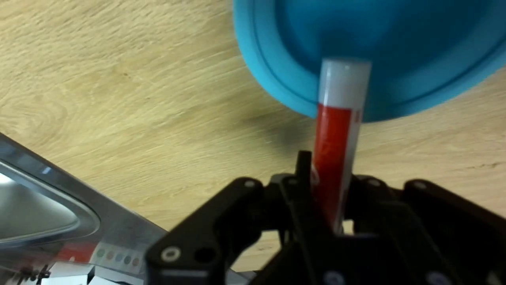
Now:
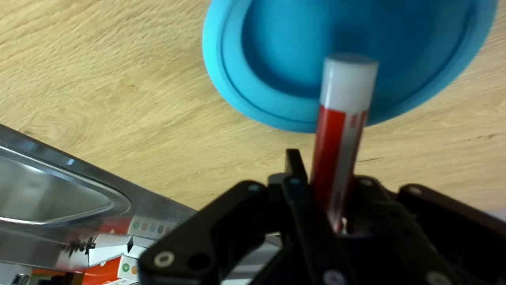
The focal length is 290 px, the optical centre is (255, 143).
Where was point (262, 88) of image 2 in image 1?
[286, 60]
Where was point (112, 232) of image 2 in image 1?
[72, 260]
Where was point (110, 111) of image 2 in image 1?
[95, 103]
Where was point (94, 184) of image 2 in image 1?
[61, 195]
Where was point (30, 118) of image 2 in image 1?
[0, 106]
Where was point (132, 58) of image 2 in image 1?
[130, 40]
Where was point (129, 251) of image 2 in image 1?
[88, 282]
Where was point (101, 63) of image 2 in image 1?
[94, 43]
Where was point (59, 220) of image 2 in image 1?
[12, 240]
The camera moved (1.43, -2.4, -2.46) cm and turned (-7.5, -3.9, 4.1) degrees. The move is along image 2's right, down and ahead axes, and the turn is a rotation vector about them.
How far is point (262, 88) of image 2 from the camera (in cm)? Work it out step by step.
In image 1: (286, 60)
Lens distortion: small
Corrected for the turn = (286, 60) rotated by (7.5, 3.9, -4.1) degrees = (300, 13)
Disparity in y = 13 − 88 = -75 px
Pixels from centre = 13 − 143 = -130 px
Depth = (focal length × move down − pixels from centre × move ahead) / disparity = (290 × (-2.4) − (-130) × (-2.46)) / (-75) = (-696 − 319.8) / (-75) = -1015.8 / (-75) = 13.5 cm
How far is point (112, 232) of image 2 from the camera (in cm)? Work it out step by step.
In image 1: (72, 260)
Lens distortion: small
Corrected for the turn = (72, 260) rotated by (7.5, 3.9, -4.1) degrees = (112, 225)
Disparity in y = 225 − 232 = -7 px, too small to triangulate
Estimated depth ≈ 62.2 cm
